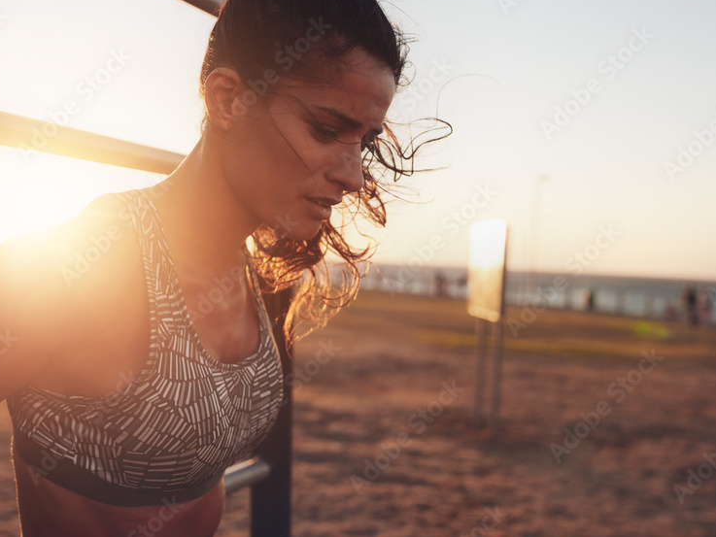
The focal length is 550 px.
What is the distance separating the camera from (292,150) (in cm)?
108

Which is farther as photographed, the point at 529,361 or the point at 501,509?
the point at 529,361

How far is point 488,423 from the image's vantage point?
7045 mm

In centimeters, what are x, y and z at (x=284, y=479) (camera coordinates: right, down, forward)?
(-20, 56, 147)

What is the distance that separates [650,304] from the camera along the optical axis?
27499mm

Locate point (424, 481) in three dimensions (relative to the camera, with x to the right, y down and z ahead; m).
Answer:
(0.60, 1.96, 5.16)

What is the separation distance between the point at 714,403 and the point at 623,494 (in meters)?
4.60

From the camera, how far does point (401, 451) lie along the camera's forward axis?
5879mm

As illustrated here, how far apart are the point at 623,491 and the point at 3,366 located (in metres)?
5.56

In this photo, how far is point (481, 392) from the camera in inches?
280

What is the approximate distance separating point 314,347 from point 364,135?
38.1 feet

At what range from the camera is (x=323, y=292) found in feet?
5.55

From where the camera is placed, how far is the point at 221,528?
4.10 metres

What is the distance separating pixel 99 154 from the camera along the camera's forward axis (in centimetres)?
96

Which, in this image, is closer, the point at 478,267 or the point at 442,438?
the point at 442,438

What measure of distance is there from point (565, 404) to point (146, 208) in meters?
7.98

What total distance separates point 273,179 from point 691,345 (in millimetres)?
17832

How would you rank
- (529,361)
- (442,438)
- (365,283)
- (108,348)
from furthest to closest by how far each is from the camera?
(365,283), (529,361), (442,438), (108,348)

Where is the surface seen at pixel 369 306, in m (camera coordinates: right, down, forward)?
(0.51, 1.73, 25.53)

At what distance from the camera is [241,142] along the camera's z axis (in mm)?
1101

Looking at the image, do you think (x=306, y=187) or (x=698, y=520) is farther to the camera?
(x=698, y=520)

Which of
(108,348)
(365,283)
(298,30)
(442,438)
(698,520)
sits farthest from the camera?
(365,283)

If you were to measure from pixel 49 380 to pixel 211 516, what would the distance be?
517 millimetres
